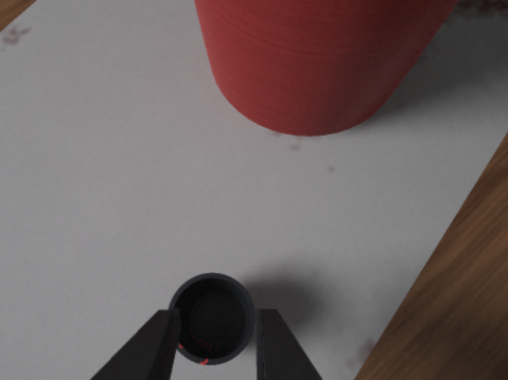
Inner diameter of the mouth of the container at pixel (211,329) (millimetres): 28 mm
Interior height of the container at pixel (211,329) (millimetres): 29 mm
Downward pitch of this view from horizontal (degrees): 71 deg
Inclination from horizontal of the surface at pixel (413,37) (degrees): 87 deg
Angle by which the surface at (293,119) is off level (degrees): 86 deg
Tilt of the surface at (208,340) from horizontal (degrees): 0 deg
